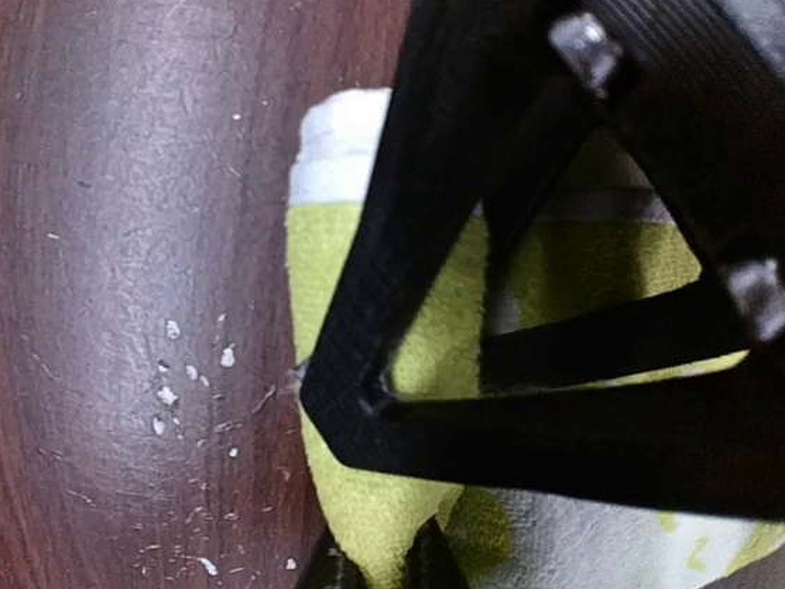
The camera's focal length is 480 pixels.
State the gripper-frame displacement from the fingertips to the towel seen at (x=538, y=554). Answer in cm. 3.6 centimetres to the right, 1.0 centimetres down and 0.3 centimetres back
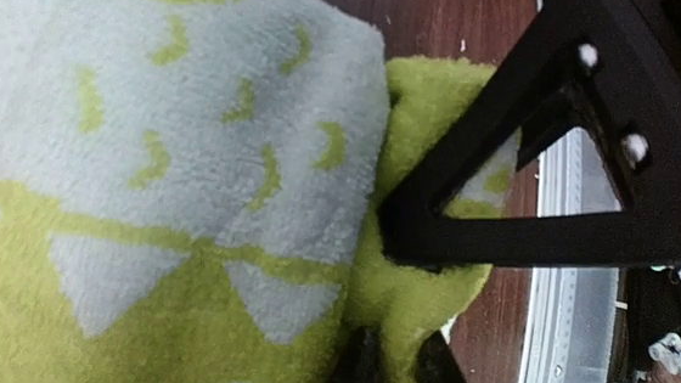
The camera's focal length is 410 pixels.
State the gripper-frame displacement from the fingertips to the towel seen at (x=206, y=130). Answer in cm. 3.4 centimetres to the left, 5.9 centimetres up and 0.1 centimetres back
